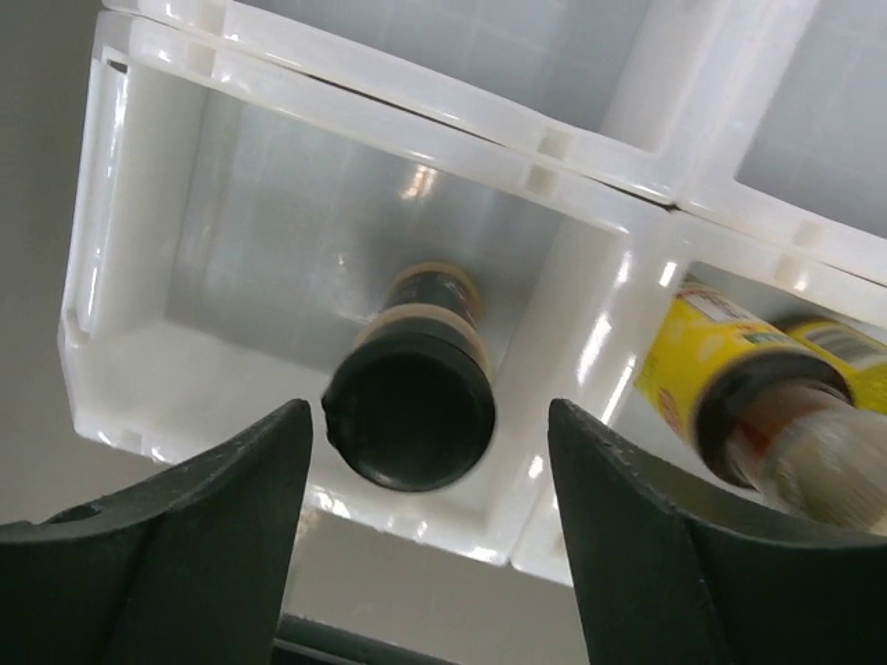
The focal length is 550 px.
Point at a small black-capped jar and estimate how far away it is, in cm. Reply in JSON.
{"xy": [408, 401], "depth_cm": 12.5}
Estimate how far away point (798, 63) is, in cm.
19.6
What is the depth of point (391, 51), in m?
0.199
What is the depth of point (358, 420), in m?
0.127
